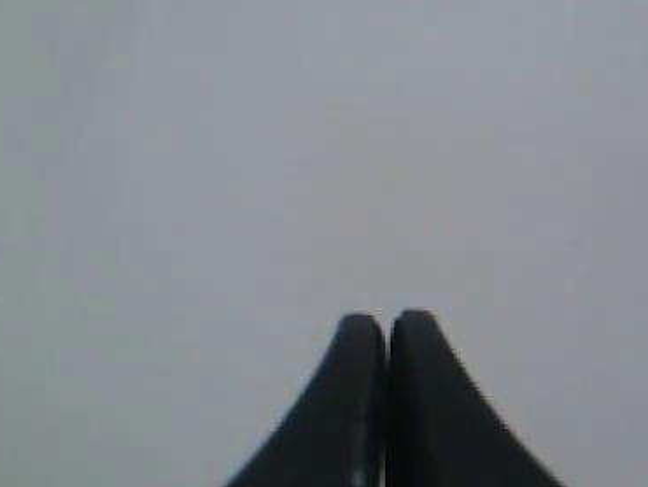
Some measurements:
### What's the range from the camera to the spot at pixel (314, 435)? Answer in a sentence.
The spot at pixel (314, 435) appears at a camera distance of 87 millimeters.

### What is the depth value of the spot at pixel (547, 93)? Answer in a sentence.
Measured from the camera, the spot at pixel (547, 93) is 374 millimeters away.

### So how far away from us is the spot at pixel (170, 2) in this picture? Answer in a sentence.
The spot at pixel (170, 2) is at a depth of 400 millimeters.

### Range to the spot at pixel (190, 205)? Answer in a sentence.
Measured from the camera, the spot at pixel (190, 205) is 394 millimeters away.

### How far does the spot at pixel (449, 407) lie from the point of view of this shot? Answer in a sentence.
Measured from the camera, the spot at pixel (449, 407) is 91 millimeters away.

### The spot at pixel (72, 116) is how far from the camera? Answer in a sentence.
Judging by eye, the spot at pixel (72, 116) is 404 millimeters from the camera.

